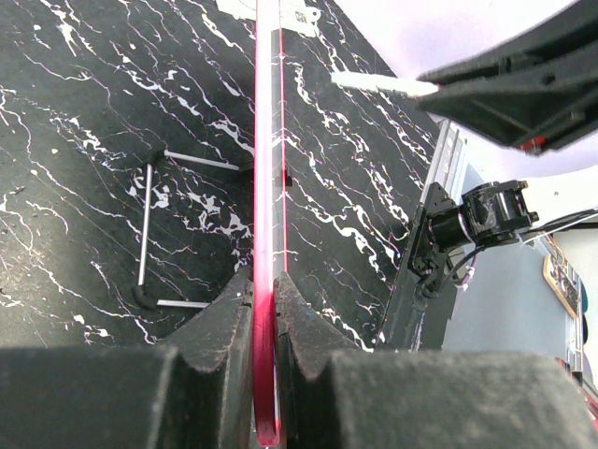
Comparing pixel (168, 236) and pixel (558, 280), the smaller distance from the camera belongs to pixel (168, 236).
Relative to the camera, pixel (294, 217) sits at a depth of 49.4 cm.
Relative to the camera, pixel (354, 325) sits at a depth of 50.4 cm.
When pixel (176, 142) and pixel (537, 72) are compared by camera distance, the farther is pixel (176, 142).
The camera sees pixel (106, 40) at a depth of 39.8 cm.
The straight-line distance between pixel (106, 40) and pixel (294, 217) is 27.9 cm.
